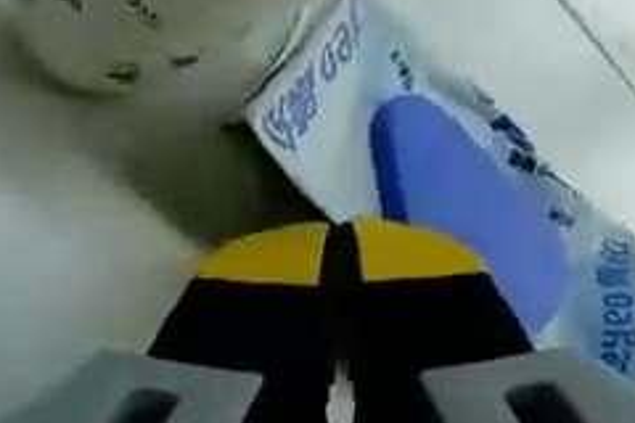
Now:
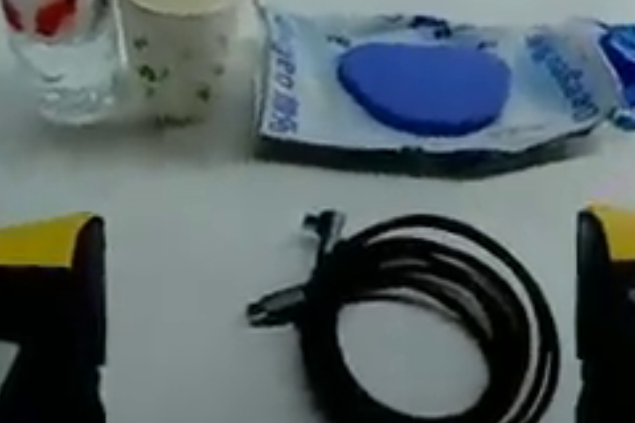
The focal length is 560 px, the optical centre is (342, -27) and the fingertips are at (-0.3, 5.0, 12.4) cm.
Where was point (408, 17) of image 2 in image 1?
[496, 109]
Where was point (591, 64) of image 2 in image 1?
out of view
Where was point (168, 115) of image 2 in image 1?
[47, 62]
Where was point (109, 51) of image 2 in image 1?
out of view
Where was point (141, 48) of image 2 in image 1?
out of view
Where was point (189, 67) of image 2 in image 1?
[124, 31]
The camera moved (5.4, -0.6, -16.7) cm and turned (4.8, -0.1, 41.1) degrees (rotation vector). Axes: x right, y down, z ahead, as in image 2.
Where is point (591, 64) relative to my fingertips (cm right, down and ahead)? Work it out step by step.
In image 1: out of view, so can't triangulate
Estimated depth ≈ 33.4 cm
Right of the camera ≈ 16.2 cm
Down from the camera ≈ 6.0 cm
From the fingertips = (right, down, depth) - fingertips = (16.2, 6.0, 33.4) - (-0.3, 5.0, 12.4) = (16.5, 1.0, 21.0) cm
Between the fingers? no
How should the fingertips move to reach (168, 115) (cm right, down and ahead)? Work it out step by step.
In image 1: (47, 62)
Lens distortion: large, but it has little effect on this depth
Corrected for the turn = (47, 62) rotated by (-4.8, 0.1, -41.1) degrees = (191, 285)
Shift in y = 285 - 115 = 170 px
Pixels from centre = 285 - (-27) = 312 px
Depth = (focal length · move down - pixels from centre · move ahead) / shift = (560 · (-0.6) - 312 · (-16.7)) / 170 = (-336 - (-5210.4)) / 170 = 4874.4 / 170 = 28.7 cm
Right of the camera ≈ -9.4 cm
Down from the camera ≈ 7.7 cm
From the fingertips = (right, down, depth) - fingertips = (-9.4, 7.7, 28.7) - (-0.3, 5.0, 12.4) = (-9.1, 2.7, 16.3) cm
Between the fingers? no
